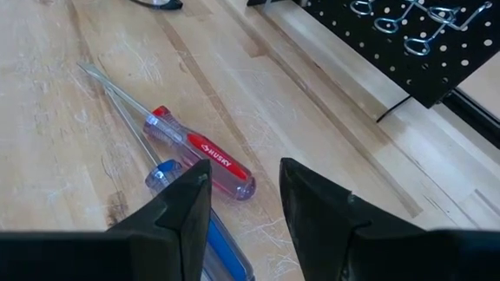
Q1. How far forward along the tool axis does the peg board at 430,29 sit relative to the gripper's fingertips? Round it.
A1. ~0.23 m

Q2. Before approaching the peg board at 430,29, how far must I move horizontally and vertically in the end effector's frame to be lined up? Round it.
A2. 0.22 m to the right; 0.04 m up

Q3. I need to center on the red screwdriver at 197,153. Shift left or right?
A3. left

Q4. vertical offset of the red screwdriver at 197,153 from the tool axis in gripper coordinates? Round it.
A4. 0.05 m down

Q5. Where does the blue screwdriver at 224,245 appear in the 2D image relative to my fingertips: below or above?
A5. below

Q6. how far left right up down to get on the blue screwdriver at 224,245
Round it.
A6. 0.01 m to the left; 0.09 m down

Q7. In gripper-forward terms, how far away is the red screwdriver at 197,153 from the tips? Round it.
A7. ~0.11 m

